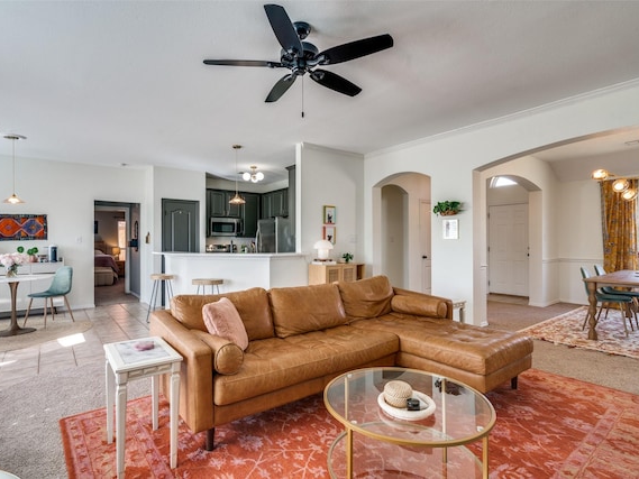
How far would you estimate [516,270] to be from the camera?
7.96m

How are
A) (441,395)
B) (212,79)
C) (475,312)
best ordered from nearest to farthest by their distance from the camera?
(441,395) → (212,79) → (475,312)

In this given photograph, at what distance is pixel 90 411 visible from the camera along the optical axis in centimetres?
251

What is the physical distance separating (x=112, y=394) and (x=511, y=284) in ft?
26.8

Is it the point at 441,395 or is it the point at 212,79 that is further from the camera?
the point at 212,79

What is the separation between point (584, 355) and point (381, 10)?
415 centimetres

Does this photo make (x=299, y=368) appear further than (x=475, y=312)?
No

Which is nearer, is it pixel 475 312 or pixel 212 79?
pixel 212 79

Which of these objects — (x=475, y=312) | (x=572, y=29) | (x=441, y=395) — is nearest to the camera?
(x=441, y=395)

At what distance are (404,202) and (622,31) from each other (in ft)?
15.8

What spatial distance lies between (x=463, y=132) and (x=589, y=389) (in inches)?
129

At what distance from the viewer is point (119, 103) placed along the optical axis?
3658 mm

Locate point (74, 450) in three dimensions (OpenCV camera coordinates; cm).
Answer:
(-148, 128, 203)

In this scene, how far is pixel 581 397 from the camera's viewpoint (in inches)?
113

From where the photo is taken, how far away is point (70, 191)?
249 inches

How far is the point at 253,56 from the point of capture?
9.19 ft

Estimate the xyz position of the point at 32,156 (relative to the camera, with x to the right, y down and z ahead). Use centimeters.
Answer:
(-508, -147, 591)

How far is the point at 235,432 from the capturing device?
7.50 ft

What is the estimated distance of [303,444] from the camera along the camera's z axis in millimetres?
2149

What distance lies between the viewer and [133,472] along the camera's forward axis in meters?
1.86

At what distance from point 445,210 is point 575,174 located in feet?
13.6

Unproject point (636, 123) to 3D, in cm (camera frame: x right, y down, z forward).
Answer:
(302, -111, 338)

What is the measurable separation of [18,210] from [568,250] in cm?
1064
